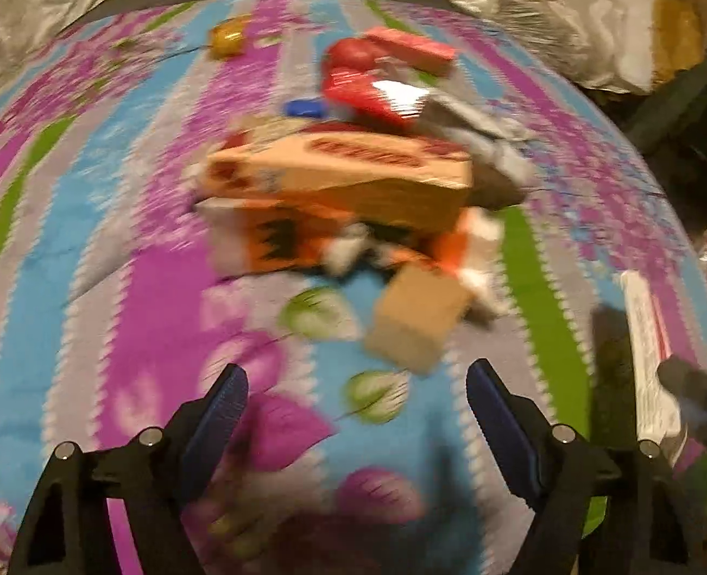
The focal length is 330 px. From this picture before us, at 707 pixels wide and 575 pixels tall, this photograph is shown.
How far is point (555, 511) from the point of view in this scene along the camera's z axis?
4.8 centimetres

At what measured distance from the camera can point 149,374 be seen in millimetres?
145

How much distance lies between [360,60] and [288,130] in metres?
0.166

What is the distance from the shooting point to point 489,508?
0.444 ft

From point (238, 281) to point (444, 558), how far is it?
0.616 feet

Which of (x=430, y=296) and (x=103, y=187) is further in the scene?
(x=103, y=187)

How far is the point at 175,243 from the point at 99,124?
218 millimetres

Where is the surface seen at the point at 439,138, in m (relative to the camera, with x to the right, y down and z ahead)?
(0.054, -0.094, 0.192)

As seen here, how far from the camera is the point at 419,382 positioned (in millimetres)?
167

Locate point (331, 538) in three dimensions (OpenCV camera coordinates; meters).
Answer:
(-0.010, 0.114, 0.120)

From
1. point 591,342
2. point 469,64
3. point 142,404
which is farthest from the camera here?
point 469,64

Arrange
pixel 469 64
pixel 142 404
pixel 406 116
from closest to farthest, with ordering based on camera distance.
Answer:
pixel 142 404, pixel 406 116, pixel 469 64

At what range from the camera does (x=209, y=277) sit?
18.2cm

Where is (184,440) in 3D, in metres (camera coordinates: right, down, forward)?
(-0.044, 0.040, 0.073)

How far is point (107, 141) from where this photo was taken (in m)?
0.228

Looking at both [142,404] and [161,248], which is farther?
[161,248]

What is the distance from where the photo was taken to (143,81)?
29.5cm

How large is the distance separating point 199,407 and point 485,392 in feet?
0.292

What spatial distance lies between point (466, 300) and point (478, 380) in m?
0.065

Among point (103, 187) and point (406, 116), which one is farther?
point (103, 187)

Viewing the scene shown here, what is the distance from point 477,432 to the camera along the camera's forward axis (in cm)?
15.6

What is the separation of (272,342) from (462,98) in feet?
1.230

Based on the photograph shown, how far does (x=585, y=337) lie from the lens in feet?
0.649
